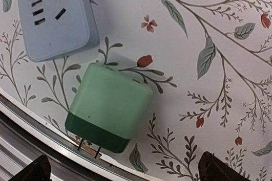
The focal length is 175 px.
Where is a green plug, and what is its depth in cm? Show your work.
Pixel: (109, 110)
Edge pixels: (75, 95), (138, 125)
Span in pixels = sqrt((138 - 75)**2 + (125 - 95)**2) = 70 px
True span ~ 4.0 cm
Depth = focal length * true span / span in pixels = 175 * 4.0 / 70 = 10.0 cm
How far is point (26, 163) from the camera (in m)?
0.136
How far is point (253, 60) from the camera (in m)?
0.110
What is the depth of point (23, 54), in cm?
12.5
